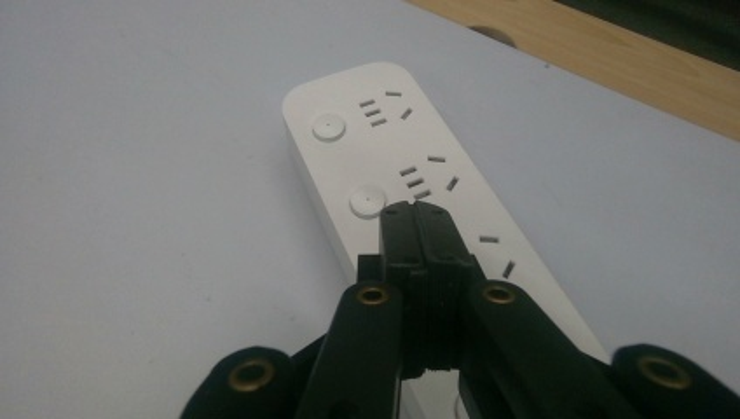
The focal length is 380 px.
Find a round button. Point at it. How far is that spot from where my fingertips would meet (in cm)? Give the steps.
Where the fingertips would meet: pixel (399, 231), depth: about 11.2 cm
Round button: pixel (367, 201), depth: about 15.3 cm
Forward = object depth - fingertip depth = 15.3 - 11.2 = 4.1 cm
Right of the fingertips: about -1.0 cm
Down from the fingertips: about -1.0 cm
Straight-line distance = sqrt(forward^2 + right^2 + down^2) = sqrt(4.1^2 + (-1.0)^2 + (-1.0)^2) = 4.3 cm
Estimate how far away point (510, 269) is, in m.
0.142
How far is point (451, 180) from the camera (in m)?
0.160
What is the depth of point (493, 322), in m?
0.064
